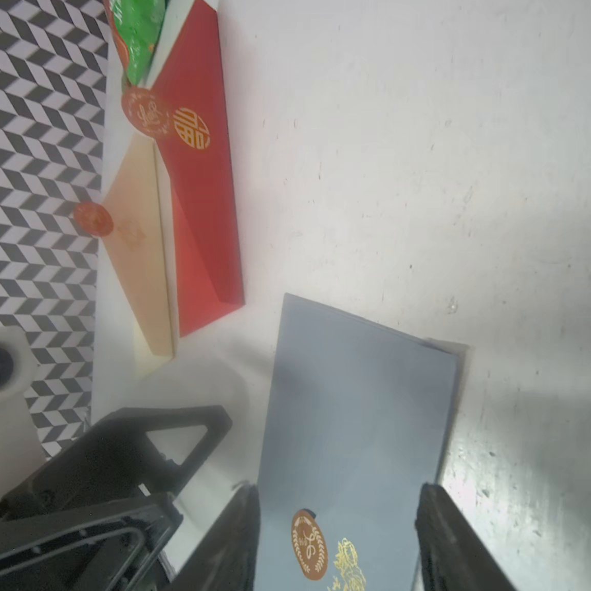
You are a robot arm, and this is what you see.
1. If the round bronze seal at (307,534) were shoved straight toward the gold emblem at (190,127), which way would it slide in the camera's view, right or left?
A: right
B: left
B
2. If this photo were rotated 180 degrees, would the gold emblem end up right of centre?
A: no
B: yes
B
